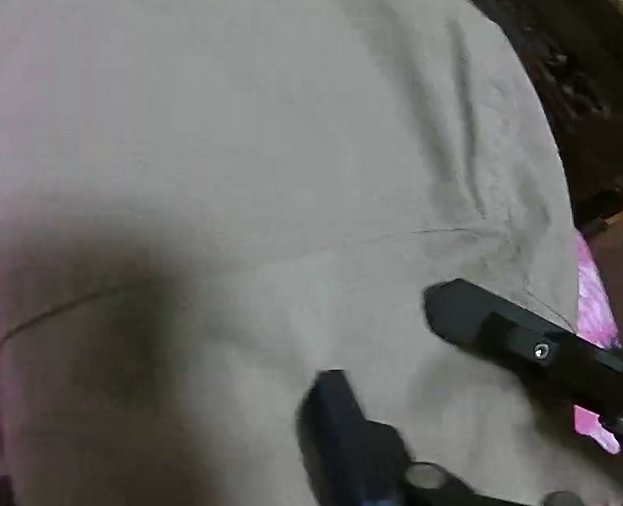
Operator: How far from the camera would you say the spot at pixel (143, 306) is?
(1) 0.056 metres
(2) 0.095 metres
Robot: 2
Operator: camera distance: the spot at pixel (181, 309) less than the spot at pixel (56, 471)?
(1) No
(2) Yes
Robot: 1
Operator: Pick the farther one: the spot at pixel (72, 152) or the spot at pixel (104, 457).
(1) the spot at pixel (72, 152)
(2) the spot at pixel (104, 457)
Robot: 1
